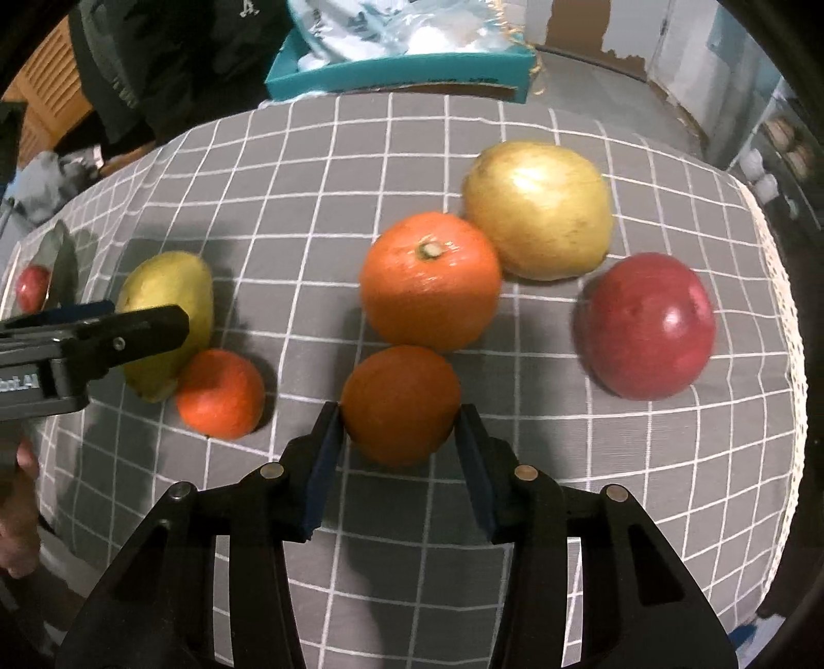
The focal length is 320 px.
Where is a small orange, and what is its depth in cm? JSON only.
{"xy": [401, 395], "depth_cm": 10.0}
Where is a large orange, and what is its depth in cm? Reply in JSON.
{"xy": [430, 275], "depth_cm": 11.4}
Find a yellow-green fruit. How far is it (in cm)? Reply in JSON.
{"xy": [536, 198], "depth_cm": 11.0}
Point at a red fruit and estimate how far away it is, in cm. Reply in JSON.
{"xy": [648, 319], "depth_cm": 9.6}
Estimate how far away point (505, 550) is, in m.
0.12
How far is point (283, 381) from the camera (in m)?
0.16
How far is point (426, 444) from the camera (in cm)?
10.2
